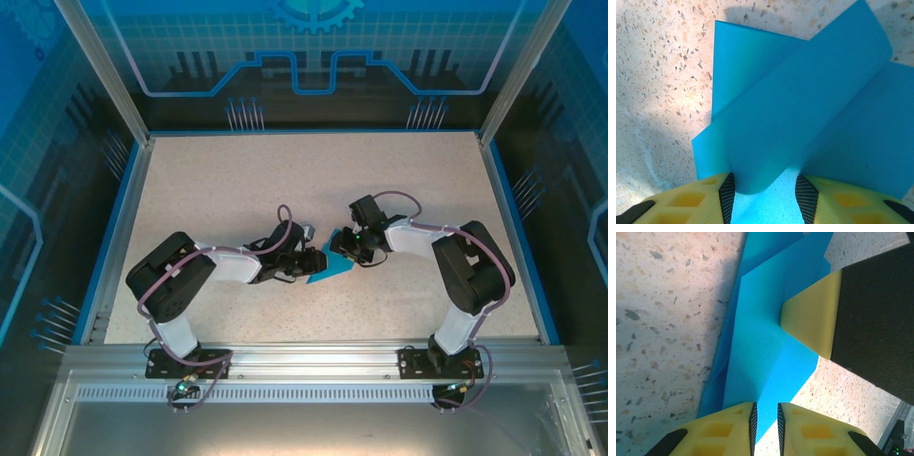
Prompt: Left of the end effector or right of it, where's the paper at <802, 107>?
Response: right

Prompt: In the wrist camera's image, what's the vertical gap between the paper at <802, 107> and the gripper's pointing direction?
Response: up: 4.3 centimeters

